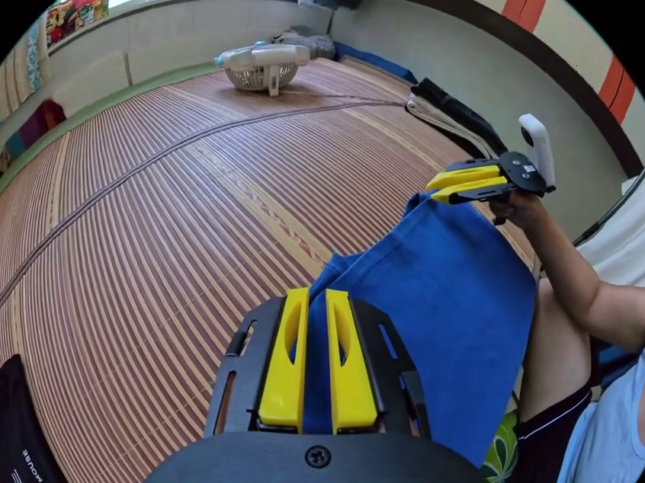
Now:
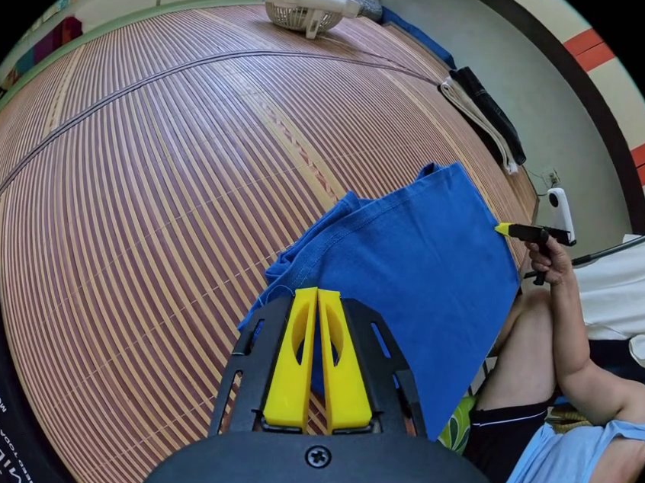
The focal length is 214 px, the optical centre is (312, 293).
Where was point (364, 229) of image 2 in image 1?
[357, 287]
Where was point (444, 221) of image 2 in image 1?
[441, 250]
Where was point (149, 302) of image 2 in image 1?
[164, 394]
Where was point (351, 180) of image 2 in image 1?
[336, 239]
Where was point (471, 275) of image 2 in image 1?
[482, 296]
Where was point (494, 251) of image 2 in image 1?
[500, 262]
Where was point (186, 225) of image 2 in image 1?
[185, 319]
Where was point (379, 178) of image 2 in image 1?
[364, 228]
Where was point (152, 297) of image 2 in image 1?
[166, 389]
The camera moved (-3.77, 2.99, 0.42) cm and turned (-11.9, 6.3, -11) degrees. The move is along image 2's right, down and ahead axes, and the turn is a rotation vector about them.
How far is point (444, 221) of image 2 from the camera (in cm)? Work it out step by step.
Same point in image 1: (441, 250)
Lens distortion: too large to triangulate
Depth ≈ 36.7 cm
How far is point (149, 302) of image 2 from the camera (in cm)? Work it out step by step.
Same point in image 1: (164, 394)
Lens distortion: too large to triangulate
Depth ≈ 19.4 cm
